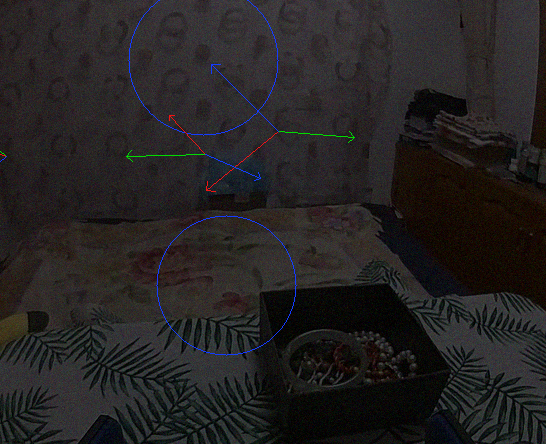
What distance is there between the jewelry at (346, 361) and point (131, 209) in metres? I'd say 1.99 m.
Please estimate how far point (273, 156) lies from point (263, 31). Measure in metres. Best guess: 0.74 m.
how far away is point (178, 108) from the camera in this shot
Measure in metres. Its depth is about 1.96 m.
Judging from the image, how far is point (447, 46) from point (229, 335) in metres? About 2.41 m.
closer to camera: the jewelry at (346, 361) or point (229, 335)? The closer one is the jewelry at (346, 361).
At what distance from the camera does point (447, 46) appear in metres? The camera is 2.06 m from point (447, 46).
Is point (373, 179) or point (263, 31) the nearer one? Looks like point (263, 31).
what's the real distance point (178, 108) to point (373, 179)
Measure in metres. approx 1.24 m
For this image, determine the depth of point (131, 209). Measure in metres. Close to 2.07 m.
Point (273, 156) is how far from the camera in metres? I'd say 2.16 m.
